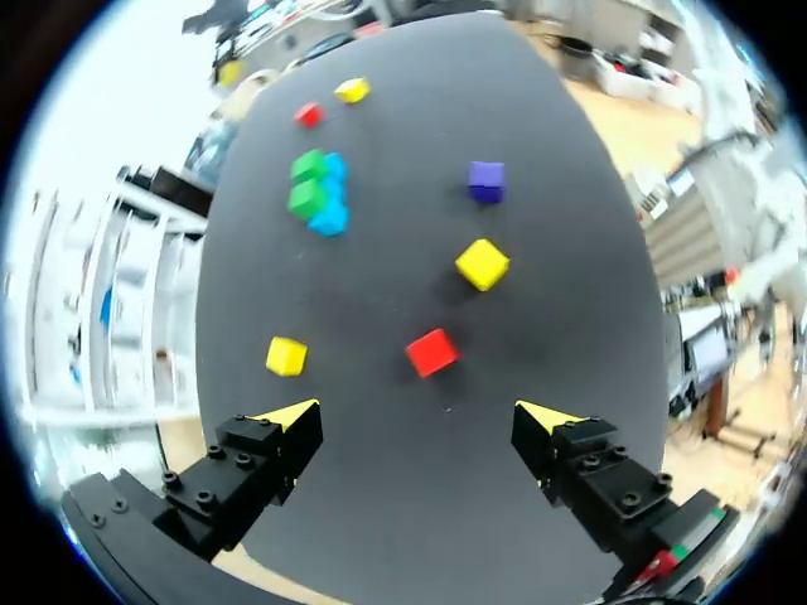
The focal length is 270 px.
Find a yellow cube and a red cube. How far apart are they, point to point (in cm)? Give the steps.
Yellow cube: pixel (483, 265), depth ≈ 21.2 cm
Red cube: pixel (433, 352), depth ≈ 21.4 cm
Gap in the image plane ≈ 8.3 cm
Depth gap = 21.4 - 21.2 = 0.2 cm
Straight-line distance = √(gap in the image plane² + depth gap²) = √(8.3² + 0.2²) = 8.3 cm
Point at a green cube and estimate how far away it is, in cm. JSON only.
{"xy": [307, 202], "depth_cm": 24.2}
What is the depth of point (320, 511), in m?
0.251
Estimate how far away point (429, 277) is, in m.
0.255
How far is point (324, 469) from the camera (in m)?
0.257
